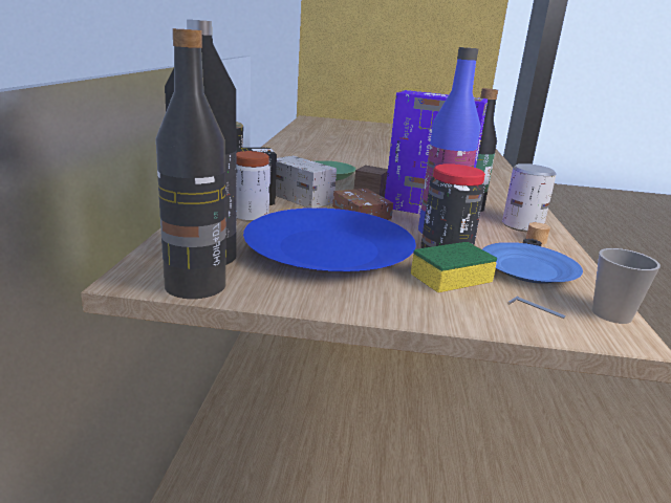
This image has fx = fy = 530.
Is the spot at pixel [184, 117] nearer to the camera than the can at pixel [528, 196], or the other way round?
spot at pixel [184, 117]
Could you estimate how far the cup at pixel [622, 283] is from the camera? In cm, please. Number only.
63.6
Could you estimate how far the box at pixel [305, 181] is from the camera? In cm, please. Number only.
98.4
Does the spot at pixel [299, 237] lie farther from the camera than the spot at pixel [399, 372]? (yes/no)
no
